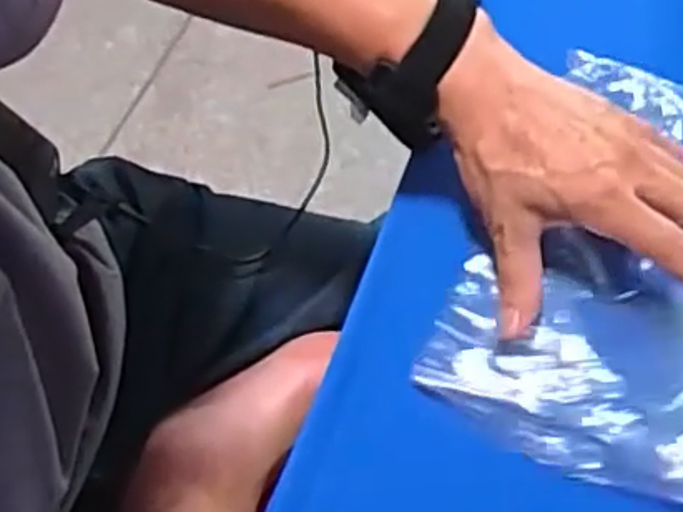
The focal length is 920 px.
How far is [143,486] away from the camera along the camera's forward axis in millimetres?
600

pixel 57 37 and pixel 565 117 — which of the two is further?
pixel 57 37

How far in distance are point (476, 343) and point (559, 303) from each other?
5.4 centimetres

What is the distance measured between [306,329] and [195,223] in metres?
0.112

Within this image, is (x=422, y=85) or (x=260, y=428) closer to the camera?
(x=422, y=85)

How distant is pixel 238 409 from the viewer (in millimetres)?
630

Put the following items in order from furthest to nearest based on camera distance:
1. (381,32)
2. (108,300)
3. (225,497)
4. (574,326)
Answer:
(225,497) → (108,300) → (574,326) → (381,32)

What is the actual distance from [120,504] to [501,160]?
1.078 ft

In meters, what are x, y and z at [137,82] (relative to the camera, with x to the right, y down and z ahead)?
(-0.308, -0.263, 1.399)

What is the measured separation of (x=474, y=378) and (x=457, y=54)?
16.1 centimetres

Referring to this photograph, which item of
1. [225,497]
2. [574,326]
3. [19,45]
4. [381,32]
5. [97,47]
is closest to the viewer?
[19,45]

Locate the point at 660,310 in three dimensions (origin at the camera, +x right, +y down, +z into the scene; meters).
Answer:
(0.170, 0.029, 0.487)

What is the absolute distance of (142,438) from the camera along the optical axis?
0.606 metres

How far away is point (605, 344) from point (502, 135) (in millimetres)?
125

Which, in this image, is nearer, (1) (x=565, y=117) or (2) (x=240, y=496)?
(1) (x=565, y=117)

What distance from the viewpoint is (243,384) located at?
637mm

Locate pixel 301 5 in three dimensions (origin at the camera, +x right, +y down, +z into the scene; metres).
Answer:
(-0.019, -0.119, 0.436)

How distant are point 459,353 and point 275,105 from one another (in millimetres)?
930

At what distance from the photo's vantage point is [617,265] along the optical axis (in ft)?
1.642

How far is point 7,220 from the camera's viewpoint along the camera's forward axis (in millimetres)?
468

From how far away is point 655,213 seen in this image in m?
0.438

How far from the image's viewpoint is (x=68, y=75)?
142.0cm

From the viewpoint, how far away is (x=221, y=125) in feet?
4.383
